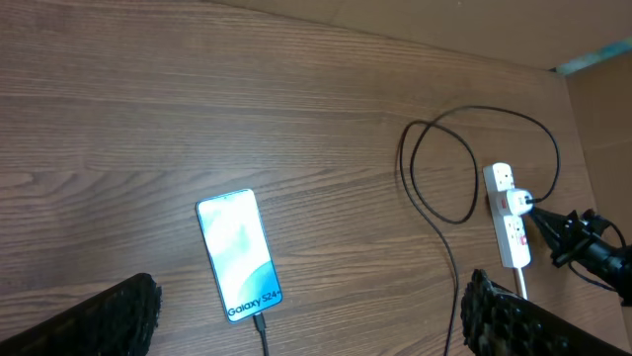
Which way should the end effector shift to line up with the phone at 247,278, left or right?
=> Left
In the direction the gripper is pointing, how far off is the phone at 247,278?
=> 244 mm
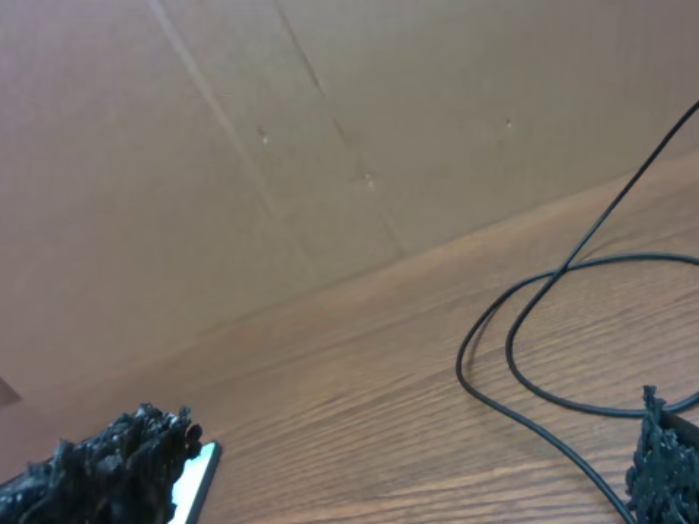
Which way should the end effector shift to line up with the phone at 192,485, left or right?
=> Left
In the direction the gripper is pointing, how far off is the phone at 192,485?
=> 221 mm
